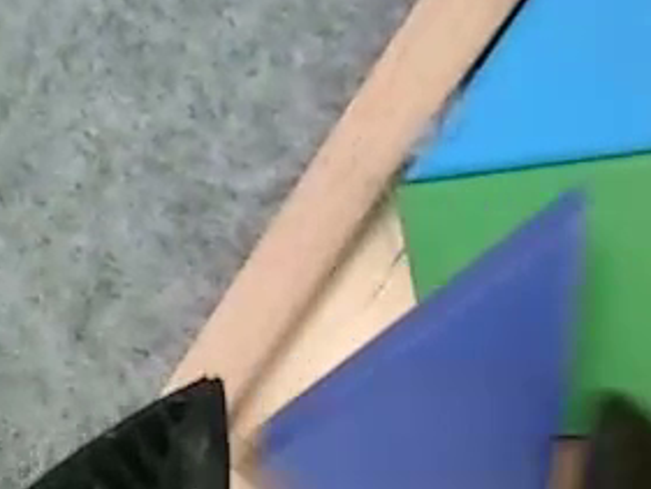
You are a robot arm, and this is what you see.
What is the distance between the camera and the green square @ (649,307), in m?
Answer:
About 0.137 meters
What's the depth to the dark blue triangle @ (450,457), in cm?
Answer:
About 14.0 centimeters
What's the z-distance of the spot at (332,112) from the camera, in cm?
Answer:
About 14.7 centimeters
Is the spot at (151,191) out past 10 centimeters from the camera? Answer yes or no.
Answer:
Yes
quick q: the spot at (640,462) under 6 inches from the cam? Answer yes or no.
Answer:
Yes
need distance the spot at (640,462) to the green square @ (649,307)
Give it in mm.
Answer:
About 31 millimeters
